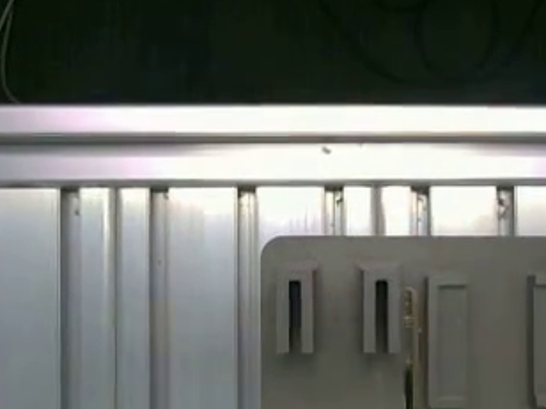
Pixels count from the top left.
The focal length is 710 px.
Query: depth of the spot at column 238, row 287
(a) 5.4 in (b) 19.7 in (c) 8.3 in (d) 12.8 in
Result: (d)
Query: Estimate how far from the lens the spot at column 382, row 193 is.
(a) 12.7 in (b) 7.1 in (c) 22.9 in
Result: (a)
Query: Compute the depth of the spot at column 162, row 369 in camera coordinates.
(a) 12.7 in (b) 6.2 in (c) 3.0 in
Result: (a)
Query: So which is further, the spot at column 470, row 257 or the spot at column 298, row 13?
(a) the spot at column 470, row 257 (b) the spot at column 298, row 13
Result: (b)
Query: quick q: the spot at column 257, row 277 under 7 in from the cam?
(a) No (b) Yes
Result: (a)
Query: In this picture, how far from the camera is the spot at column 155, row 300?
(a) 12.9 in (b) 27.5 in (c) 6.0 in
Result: (a)
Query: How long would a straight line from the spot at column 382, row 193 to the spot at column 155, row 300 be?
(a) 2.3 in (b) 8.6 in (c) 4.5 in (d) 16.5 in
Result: (c)
